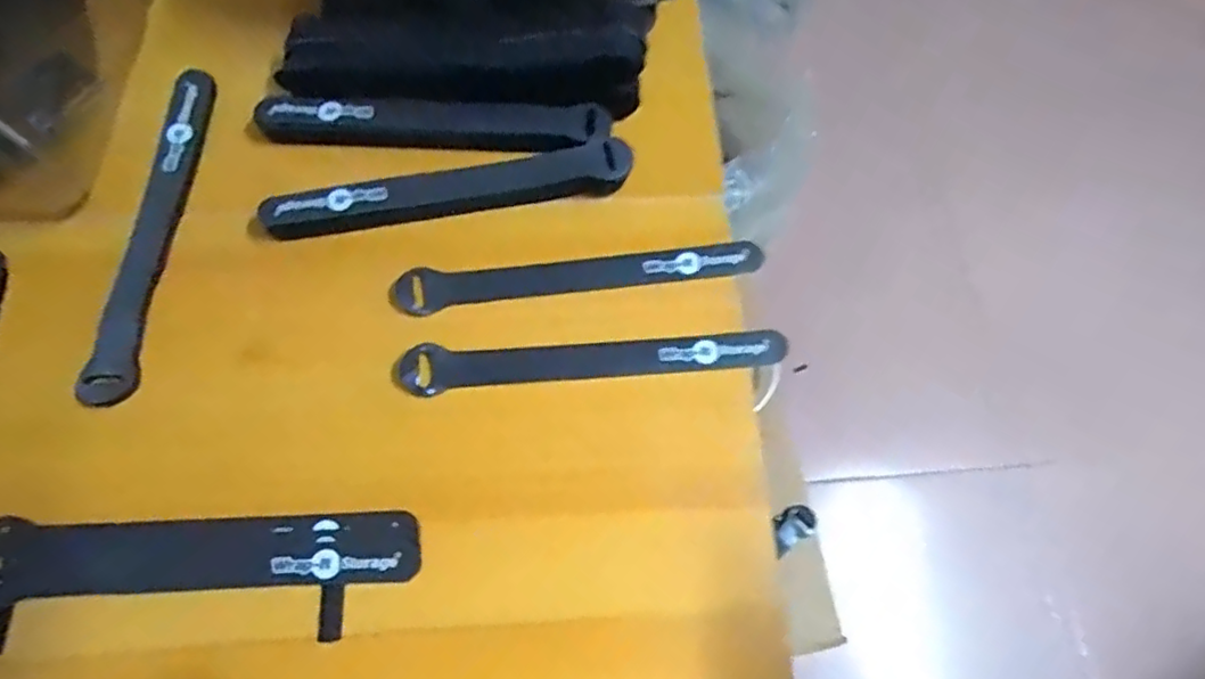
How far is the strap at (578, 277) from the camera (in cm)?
38.2
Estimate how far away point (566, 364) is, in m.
0.362
